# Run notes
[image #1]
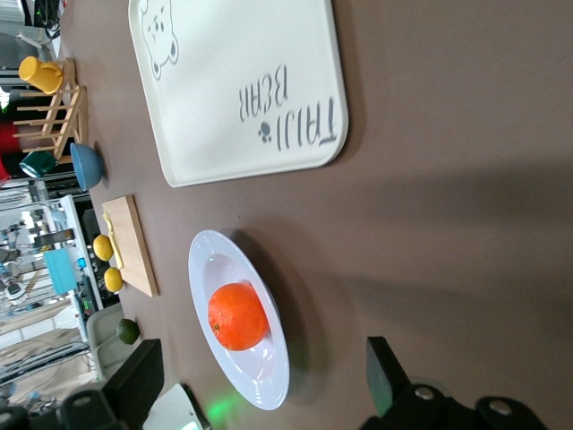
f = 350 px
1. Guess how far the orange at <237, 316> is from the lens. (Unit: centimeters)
36.3
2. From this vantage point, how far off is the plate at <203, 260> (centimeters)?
44.4
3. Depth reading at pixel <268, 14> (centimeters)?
28.0
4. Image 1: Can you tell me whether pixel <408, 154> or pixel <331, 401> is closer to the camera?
pixel <408, 154>
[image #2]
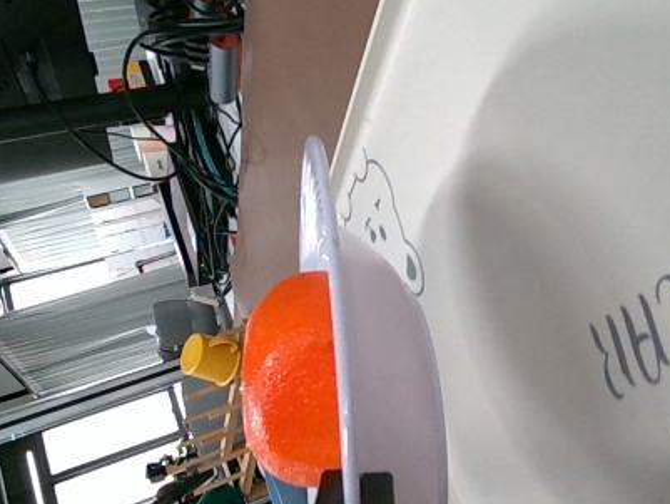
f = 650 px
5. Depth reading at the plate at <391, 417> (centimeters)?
16.0
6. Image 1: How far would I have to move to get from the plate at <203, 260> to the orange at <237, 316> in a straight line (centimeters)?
10.9
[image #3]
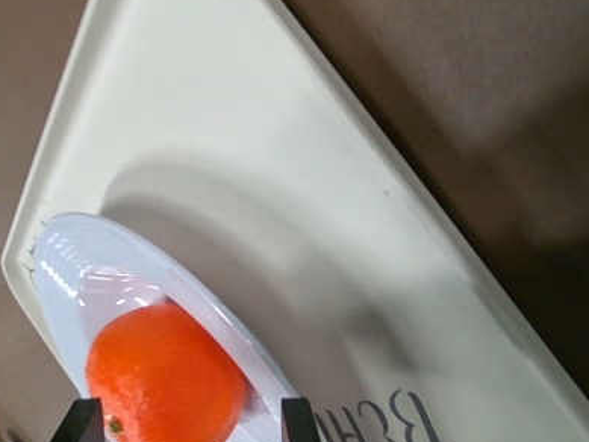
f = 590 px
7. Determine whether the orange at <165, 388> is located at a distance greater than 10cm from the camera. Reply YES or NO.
YES
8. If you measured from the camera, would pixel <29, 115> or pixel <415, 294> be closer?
pixel <415, 294>
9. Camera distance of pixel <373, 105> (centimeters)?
16.7
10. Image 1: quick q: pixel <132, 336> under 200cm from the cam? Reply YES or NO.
YES
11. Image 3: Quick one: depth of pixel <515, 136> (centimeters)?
14.6
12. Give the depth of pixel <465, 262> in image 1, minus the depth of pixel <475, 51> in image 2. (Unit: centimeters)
-6.4
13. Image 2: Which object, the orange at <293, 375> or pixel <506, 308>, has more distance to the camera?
pixel <506, 308>
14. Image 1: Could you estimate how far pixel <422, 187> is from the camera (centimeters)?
21.3
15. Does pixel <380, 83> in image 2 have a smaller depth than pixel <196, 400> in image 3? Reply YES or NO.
NO
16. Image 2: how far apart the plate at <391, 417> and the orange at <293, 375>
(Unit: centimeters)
4.6
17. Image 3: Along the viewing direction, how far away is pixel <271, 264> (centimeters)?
23.0
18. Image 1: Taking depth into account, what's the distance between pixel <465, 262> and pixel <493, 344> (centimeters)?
5.1
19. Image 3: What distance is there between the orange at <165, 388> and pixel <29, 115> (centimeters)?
17.4
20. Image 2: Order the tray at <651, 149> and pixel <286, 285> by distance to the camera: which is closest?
tray at <651, 149>
